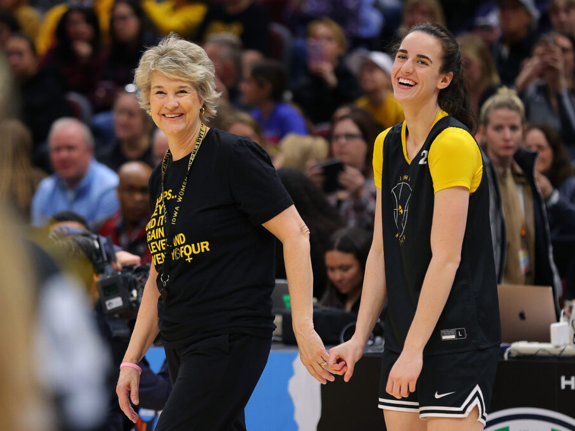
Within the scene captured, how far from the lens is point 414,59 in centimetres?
609

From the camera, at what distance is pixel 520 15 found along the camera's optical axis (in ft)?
57.9

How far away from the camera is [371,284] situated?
6326 mm

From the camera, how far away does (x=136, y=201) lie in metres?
13.6

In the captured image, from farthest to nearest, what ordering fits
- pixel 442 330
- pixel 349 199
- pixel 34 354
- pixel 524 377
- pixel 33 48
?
pixel 33 48 → pixel 349 199 → pixel 524 377 → pixel 442 330 → pixel 34 354

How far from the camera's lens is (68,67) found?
20642 millimetres

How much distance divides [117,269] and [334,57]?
32.1 feet

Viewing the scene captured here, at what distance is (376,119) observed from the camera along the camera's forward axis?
16.6m

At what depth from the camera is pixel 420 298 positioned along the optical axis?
5.72 metres

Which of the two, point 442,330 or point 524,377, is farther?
point 524,377

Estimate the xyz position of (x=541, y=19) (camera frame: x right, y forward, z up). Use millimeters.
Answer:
(2594, 18905, 2009)

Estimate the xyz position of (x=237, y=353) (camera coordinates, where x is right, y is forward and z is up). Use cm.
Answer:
(-16, 611, -46)

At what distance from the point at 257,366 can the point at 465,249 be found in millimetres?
863

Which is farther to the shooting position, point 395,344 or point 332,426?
point 332,426

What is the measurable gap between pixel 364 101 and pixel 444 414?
452 inches

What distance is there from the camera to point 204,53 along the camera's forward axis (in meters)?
6.55

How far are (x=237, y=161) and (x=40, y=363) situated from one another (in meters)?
3.91

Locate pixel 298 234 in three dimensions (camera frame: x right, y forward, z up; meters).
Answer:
(0.04, 6.21, -0.06)

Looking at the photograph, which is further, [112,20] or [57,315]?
[112,20]

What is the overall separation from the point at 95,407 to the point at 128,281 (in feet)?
18.0

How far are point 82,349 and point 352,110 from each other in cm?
1191

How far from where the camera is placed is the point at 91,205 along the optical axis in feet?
49.7

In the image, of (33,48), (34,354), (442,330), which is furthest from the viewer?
(33,48)
